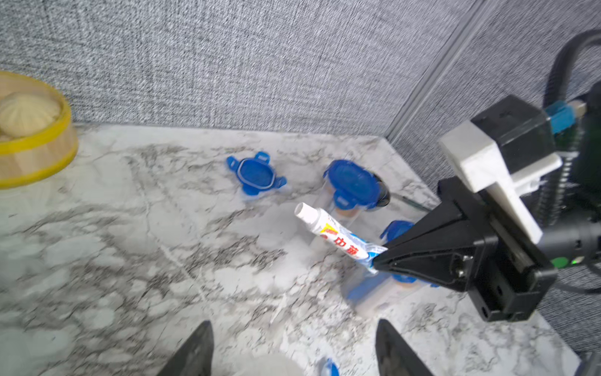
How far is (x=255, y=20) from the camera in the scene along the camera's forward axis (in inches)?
18.73

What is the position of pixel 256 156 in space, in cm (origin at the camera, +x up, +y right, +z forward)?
(6.2, -9.3, 52.3)

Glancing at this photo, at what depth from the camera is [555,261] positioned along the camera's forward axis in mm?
187

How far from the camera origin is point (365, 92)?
0.727 meters

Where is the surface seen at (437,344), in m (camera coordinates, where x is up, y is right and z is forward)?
(-0.242, 0.224, 0.418)

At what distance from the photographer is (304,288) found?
385 millimetres

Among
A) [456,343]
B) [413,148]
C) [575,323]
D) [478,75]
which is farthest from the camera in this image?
[413,148]

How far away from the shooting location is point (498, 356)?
455 mm

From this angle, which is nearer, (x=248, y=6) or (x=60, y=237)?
(x=60, y=237)

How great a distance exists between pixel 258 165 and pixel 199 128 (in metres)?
0.168

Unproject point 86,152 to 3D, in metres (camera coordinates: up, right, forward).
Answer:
(0.052, -0.336, 0.375)

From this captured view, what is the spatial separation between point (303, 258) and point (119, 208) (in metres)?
0.286

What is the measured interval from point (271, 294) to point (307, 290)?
5.9 cm

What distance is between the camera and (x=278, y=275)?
38.1 cm

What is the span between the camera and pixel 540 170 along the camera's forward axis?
151 mm

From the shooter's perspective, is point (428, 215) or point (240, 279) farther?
point (240, 279)

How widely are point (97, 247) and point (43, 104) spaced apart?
208mm

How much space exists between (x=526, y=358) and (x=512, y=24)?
0.712m

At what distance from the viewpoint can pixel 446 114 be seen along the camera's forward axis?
0.789 m

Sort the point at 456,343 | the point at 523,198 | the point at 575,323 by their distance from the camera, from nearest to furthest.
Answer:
the point at 523,198, the point at 456,343, the point at 575,323

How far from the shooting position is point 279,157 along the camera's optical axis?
0.563 metres

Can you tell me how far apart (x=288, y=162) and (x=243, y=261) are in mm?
259

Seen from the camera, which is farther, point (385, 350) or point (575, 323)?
point (575, 323)
